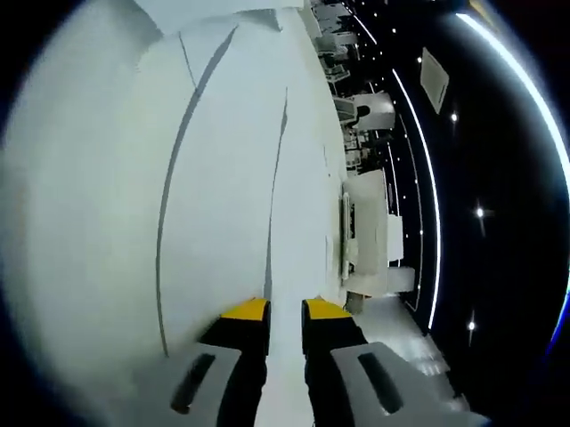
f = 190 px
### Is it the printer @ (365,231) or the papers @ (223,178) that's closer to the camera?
The papers is in front.

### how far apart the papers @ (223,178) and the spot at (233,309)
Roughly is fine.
~3 inches

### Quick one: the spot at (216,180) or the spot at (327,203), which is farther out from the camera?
The spot at (327,203) is the more distant one.

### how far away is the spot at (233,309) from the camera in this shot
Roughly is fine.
The camera is 3 inches from the spot at (233,309).

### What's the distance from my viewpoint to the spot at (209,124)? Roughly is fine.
It's about 3 inches away.

